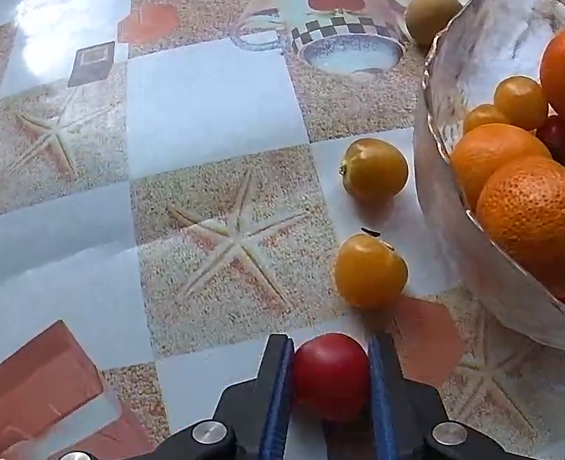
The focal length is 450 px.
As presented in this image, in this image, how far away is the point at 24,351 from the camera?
0.129 metres

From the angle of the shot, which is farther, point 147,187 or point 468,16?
point 147,187

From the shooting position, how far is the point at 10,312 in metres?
0.134

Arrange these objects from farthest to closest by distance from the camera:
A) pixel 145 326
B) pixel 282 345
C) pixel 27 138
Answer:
1. pixel 27 138
2. pixel 145 326
3. pixel 282 345

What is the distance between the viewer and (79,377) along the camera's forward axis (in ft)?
0.416

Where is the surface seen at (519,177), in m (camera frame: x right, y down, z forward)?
(0.055, -0.013, 0.093)

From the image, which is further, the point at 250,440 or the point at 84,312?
the point at 84,312

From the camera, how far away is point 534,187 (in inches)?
3.50

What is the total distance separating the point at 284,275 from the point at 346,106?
0.231 feet

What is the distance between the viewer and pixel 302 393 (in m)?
0.113

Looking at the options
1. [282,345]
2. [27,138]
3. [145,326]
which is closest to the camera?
[282,345]

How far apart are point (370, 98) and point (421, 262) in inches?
2.69

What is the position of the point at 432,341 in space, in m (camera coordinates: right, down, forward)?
(0.047, 0.035, 0.131)

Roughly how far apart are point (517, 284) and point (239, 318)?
8.1cm

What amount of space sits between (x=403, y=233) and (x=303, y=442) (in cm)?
7.5

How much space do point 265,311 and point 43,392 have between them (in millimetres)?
80

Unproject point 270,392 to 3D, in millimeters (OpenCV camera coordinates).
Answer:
(-3, 35, 93)

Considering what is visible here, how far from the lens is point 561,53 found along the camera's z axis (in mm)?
121

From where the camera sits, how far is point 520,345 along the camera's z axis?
0.425 feet

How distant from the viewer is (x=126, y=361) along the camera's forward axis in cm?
12.9

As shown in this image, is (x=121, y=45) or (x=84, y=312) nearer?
(x=84, y=312)

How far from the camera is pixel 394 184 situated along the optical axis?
139 mm

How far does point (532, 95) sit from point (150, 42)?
0.159 m
